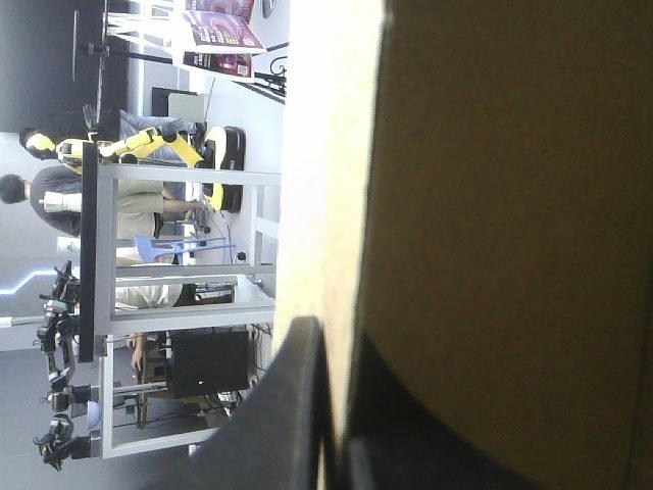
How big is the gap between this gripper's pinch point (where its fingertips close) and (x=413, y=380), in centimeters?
3.2

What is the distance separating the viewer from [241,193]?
15.726ft

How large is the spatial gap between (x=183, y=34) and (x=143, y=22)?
46.4 cm

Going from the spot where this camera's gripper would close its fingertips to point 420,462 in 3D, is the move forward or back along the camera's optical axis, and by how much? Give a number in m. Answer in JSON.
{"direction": "back", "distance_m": 0.057}

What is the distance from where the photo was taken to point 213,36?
261.6cm

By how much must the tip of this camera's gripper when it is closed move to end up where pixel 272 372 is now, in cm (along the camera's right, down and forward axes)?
(-1.0, -0.4, -2.9)

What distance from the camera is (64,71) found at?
14.950ft

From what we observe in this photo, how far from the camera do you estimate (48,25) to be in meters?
4.388

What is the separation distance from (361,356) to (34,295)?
572.6cm

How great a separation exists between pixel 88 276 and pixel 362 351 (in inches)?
58.37

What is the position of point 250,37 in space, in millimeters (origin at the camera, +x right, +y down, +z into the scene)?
(-398, -1012, 2806)

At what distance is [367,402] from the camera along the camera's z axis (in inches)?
3.11

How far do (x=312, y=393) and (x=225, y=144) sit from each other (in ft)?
15.919

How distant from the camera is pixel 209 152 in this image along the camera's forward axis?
5186 millimetres

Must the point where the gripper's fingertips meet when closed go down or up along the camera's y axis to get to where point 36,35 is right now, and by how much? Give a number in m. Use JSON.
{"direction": "up", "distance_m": 1.614}

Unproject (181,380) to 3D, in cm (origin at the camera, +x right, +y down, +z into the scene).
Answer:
(-95.6, 108.7, 343.8)

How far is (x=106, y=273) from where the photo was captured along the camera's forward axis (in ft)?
4.757

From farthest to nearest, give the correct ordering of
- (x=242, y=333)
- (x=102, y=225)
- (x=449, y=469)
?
(x=242, y=333) > (x=102, y=225) > (x=449, y=469)

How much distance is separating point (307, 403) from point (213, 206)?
514.4 cm

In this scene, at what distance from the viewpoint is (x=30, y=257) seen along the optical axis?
4987mm

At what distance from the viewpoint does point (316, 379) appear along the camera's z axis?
0.093 meters

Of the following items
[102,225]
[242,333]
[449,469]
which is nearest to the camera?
[449,469]

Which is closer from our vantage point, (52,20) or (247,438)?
(247,438)

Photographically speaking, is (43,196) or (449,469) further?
(43,196)

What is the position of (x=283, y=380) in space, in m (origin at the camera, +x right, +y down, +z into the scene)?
(-0.007, 0.028, 0.087)

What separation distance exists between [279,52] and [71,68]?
2.412 m

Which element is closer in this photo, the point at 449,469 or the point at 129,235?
the point at 449,469
